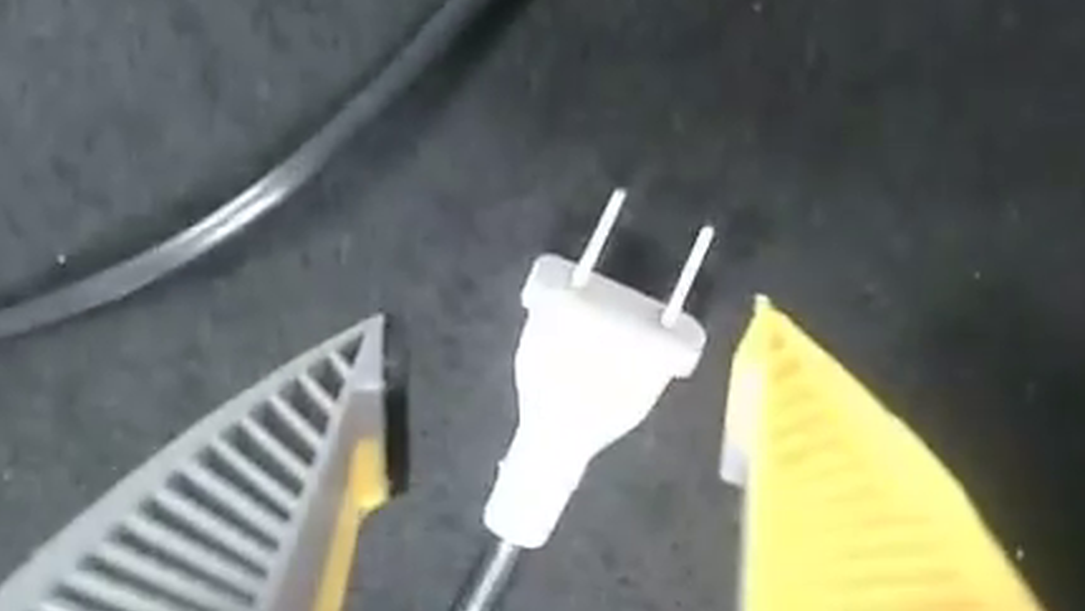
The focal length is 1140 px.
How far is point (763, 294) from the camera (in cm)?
15.6
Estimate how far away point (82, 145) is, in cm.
17.1
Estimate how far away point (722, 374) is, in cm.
15.9
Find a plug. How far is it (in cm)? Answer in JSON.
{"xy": [599, 344], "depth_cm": 15.0}
